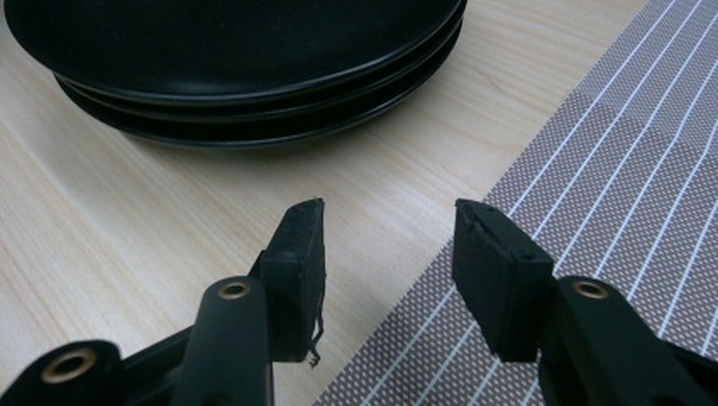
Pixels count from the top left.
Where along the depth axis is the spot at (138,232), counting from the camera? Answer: About 152 millimeters.
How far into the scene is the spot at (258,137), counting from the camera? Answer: About 142 millimeters.
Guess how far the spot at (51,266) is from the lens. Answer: About 144 millimeters.
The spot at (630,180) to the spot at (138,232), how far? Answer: About 214 millimeters.
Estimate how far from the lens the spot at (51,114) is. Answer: About 191 millimeters.
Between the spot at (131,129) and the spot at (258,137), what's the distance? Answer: About 52 millimeters.
